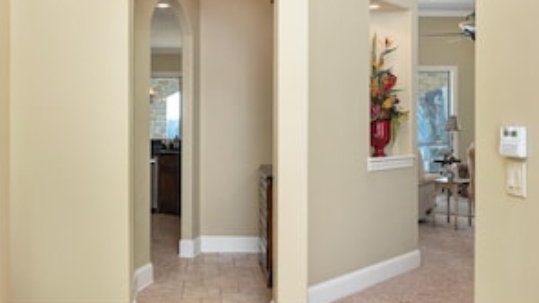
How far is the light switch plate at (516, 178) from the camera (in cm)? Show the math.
Edge pixels: (516, 159), (516, 197)
Physical span ≈ 13.8 cm
Span in the image = 197 - 159 = 38 px
Focal length ≈ 540 px
Depth = focal length × physical span / span in the image = 540 × 13.8 / 38 = 196.1 cm
